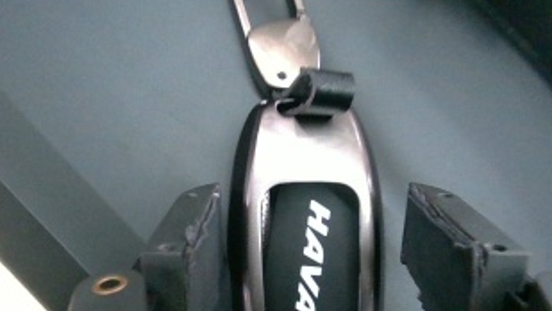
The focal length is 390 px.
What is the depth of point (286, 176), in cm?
8.8
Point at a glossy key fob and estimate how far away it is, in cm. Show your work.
Location: (304, 202)
Edge pixels: (229, 252), (379, 252)
Apparent span = 379 − 229 = 150 px
Real span ≈ 3.4 cm
Distance = focal length × real span ÷ apparent span = 390 × 3.4 ÷ 150 = 8.8 cm
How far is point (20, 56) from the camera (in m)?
0.116
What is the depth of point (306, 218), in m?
0.087
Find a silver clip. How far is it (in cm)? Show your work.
Location: (284, 50)
Edge pixels: (244, 37), (307, 15)
Apparent span = √((307 − 244)² + (37 − 15)²) = 67 px
Real span ≈ 2.1 cm
Distance = focal length × real span ÷ apparent span = 390 × 2.1 ÷ 67 = 12.2 cm
